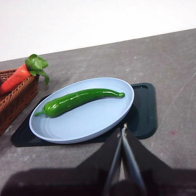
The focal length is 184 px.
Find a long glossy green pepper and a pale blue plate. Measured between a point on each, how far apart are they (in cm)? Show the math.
Long glossy green pepper: at (80, 99), depth ≈ 37.4 cm
Pale blue plate: at (90, 118), depth ≈ 34.3 cm
Gap in the image plane ≈ 4.4 cm
Depth gap = 37.4 - 34.3 = 3.1 cm
Straight-line distance = sqrt(gap in the image plane^2 + depth gap^2) = sqrt(4.4^2 + 3.1^2) = 5.4 cm
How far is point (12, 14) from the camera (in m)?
0.712
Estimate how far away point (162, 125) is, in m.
0.298
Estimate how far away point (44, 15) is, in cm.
70.3
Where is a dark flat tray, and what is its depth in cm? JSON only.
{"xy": [145, 110], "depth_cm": 33.6}
